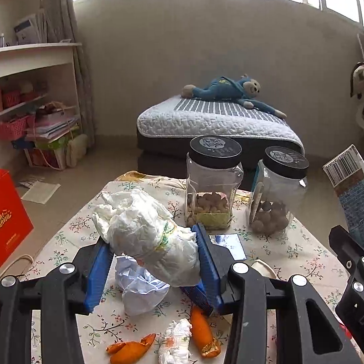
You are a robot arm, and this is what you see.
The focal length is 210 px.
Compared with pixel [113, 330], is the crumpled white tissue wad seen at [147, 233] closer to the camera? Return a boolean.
True

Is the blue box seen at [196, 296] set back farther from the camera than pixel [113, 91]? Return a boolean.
False

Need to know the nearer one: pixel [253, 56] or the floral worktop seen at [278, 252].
floral worktop seen at [278, 252]

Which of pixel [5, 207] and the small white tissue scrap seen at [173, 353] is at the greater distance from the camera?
pixel [5, 207]

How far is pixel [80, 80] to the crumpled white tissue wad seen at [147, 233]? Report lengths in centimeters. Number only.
130.7

